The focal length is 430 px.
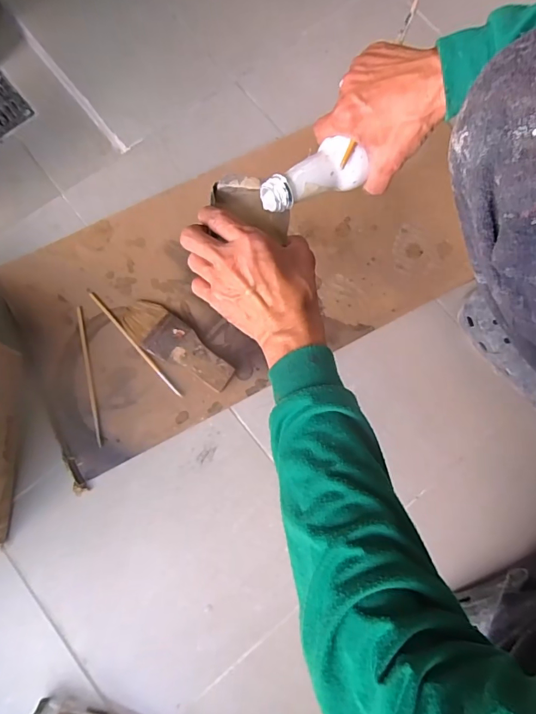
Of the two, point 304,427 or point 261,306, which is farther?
point 261,306

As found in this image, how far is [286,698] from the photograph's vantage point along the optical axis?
1.524 feet

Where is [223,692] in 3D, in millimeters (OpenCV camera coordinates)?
(-49, 364, 467)

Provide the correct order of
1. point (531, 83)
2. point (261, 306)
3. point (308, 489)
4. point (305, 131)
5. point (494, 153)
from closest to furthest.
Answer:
1. point (531, 83)
2. point (494, 153)
3. point (308, 489)
4. point (261, 306)
5. point (305, 131)

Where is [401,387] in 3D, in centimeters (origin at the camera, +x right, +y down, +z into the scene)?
(17.1, 3.9, 55.3)

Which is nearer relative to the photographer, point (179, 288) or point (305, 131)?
point (179, 288)

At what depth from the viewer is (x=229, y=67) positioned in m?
0.640

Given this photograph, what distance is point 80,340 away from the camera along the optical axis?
534 mm

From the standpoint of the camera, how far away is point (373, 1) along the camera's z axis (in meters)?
0.673

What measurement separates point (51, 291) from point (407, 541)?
19.71 inches

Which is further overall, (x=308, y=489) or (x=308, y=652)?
(x=308, y=489)

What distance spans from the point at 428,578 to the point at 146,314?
1.372 feet

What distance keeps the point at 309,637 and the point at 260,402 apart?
313 mm

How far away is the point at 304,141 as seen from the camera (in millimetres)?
610

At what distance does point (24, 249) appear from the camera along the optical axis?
564 mm

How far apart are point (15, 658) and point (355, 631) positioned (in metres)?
0.461

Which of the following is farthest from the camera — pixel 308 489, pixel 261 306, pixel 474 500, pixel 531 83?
pixel 474 500

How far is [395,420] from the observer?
54.3cm

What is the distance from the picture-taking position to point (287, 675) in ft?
1.539

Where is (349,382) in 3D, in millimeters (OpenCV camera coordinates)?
(103, 33, 545)

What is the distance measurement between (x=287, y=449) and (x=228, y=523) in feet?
0.823

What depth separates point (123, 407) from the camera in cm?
52.3

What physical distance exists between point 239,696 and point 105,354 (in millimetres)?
415
